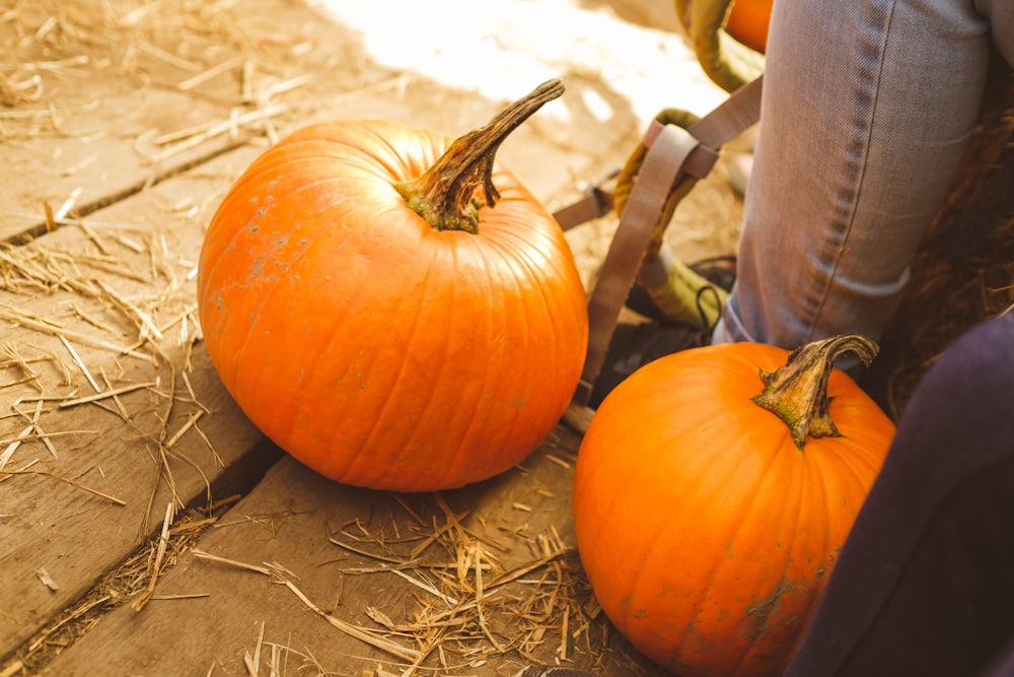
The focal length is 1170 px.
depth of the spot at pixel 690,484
77.8cm
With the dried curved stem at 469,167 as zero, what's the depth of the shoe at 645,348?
21.4cm
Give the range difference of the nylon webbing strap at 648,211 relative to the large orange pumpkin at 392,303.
14.9cm
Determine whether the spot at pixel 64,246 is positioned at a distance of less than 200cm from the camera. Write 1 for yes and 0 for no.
1
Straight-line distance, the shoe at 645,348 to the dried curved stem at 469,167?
29.5cm
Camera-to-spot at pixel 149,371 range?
92.4cm
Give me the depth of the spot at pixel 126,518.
81.0cm
